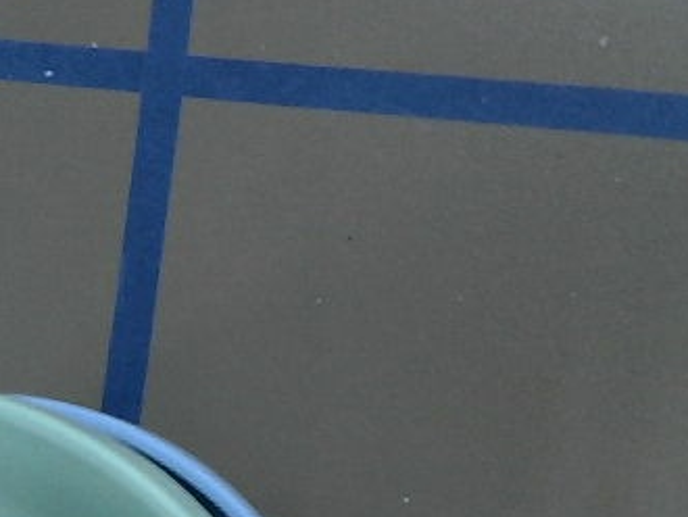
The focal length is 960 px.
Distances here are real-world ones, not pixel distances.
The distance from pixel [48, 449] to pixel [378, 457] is 8 centimetres.
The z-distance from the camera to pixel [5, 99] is 23 centimetres.
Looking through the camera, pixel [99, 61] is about 23 centimetres away.
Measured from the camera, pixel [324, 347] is 22 centimetres away.
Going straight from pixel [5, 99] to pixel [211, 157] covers 5 centimetres.
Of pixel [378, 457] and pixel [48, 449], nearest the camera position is pixel [48, 449].
